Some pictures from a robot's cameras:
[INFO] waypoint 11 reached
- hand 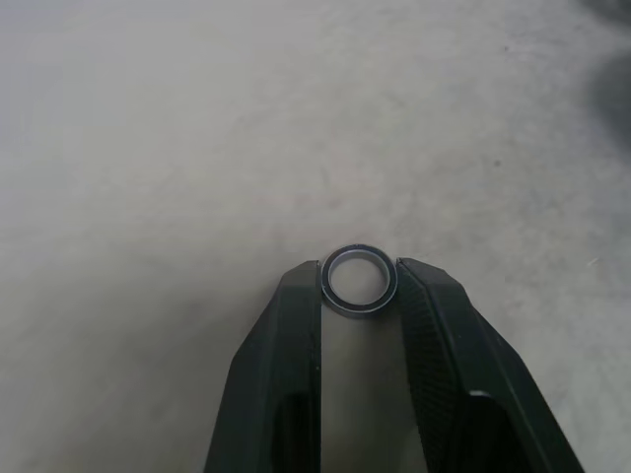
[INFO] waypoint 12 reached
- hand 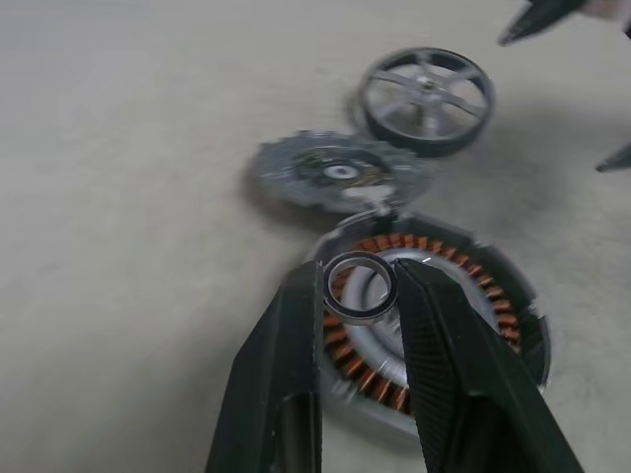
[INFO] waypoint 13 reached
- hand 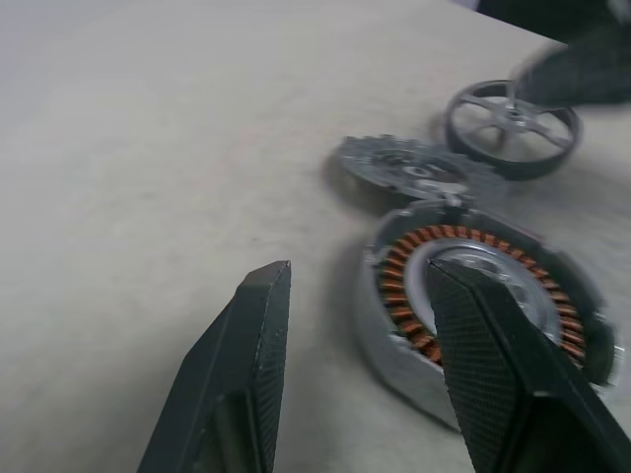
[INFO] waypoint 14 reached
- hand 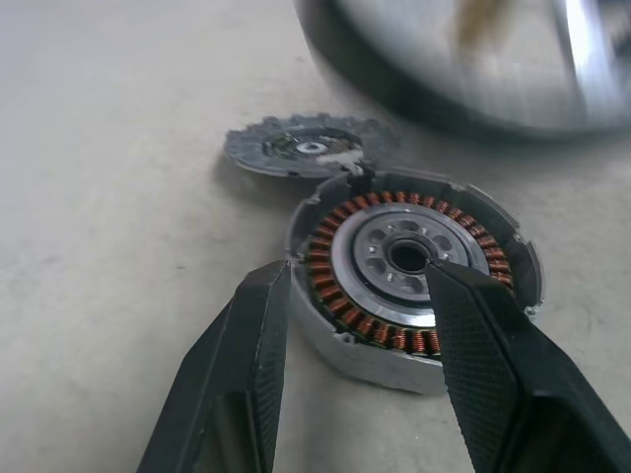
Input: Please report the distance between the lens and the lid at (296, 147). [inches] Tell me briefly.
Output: That's 7.5 inches.
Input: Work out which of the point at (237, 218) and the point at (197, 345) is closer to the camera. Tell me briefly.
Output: the point at (197, 345)
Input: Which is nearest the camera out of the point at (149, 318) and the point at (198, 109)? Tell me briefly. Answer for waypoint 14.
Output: The point at (149, 318) is closest.
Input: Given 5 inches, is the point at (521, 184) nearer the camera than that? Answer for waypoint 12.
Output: no
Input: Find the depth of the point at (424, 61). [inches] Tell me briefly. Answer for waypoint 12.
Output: Maybe 8.8 inches.
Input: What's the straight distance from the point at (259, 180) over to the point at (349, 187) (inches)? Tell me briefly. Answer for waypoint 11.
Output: It comes to 1.1 inches.
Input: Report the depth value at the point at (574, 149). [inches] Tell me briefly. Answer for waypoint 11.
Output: I'd estimate 4.8 inches.
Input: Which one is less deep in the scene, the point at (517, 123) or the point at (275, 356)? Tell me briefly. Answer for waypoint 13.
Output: Pretty sure it's the point at (275, 356).
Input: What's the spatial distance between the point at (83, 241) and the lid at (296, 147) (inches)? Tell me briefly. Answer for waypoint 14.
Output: Just about 4.1 inches.
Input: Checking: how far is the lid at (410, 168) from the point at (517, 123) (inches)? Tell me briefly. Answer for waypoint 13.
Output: They're about 2.9 inches apart.
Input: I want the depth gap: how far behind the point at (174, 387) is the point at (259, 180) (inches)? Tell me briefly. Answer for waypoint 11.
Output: Roughly 1.3 inches farther from the camera.
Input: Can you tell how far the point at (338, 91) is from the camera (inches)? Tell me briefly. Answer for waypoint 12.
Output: It's roughly 9.7 inches from the lens.
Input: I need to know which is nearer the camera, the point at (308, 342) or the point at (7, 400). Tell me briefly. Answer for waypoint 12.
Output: Going with the point at (308, 342).
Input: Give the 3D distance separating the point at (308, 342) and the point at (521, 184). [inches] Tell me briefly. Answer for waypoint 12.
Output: The distance is about 7.5 inches.
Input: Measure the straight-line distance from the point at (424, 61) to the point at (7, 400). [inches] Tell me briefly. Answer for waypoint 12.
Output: Close to 9.6 inches.
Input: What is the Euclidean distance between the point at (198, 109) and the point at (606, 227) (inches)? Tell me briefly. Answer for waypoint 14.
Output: About 8.8 inches.
